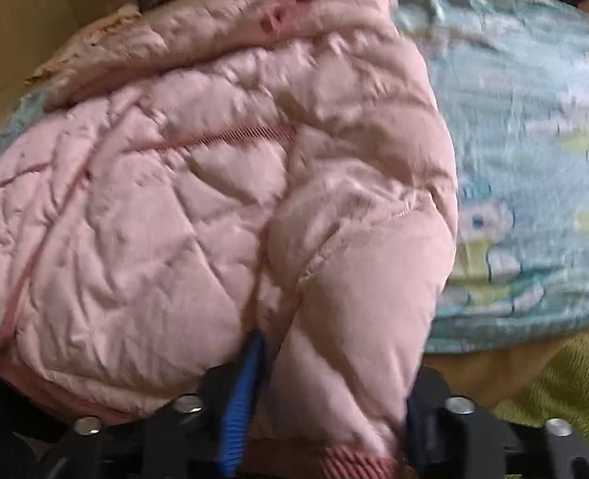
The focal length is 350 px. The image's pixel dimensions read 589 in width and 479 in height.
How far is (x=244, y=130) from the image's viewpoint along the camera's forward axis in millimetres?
203

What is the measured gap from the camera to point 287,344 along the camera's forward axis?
0.328 feet

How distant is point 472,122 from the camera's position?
8.22 inches

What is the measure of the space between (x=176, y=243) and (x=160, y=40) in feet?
1.033

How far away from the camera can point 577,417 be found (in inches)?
3.24

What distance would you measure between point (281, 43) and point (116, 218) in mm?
247

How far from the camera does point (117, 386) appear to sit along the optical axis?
137mm

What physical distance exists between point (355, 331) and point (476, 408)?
3.8cm

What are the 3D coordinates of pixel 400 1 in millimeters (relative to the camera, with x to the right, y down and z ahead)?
(163, -391, 447)

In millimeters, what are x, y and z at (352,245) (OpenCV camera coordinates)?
(19, 2, 112)

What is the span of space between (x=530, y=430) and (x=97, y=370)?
0.174 m

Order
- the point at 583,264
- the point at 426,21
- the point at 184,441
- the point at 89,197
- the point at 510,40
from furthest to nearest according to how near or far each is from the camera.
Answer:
the point at 426,21
the point at 510,40
the point at 89,197
the point at 583,264
the point at 184,441

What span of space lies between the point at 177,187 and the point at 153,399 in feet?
0.373

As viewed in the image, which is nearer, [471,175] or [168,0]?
[471,175]

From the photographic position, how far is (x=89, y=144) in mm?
268

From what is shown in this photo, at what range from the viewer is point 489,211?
16.5 cm

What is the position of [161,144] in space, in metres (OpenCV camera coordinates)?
(-0.093, -0.066, 0.222)

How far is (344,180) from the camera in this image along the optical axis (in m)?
0.146

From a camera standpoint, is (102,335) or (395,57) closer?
(102,335)

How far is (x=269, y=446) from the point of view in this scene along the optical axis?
103 millimetres

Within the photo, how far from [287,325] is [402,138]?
4.45 inches

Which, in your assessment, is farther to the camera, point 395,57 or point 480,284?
point 395,57

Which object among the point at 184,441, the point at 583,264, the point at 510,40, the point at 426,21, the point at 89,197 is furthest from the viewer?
the point at 426,21
